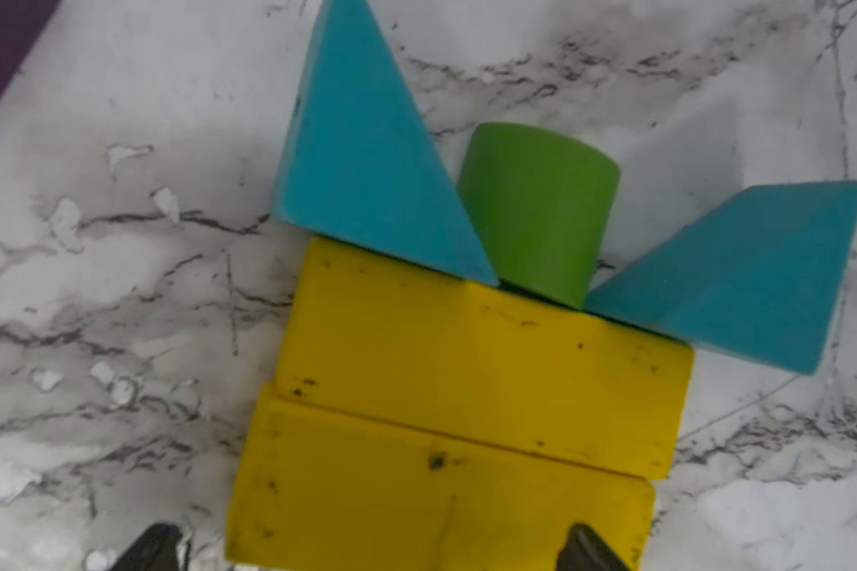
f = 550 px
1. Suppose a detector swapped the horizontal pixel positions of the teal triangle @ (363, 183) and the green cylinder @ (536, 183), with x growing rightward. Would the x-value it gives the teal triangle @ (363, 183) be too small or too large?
Too large.
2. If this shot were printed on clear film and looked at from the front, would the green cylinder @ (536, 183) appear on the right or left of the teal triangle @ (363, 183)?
Right.
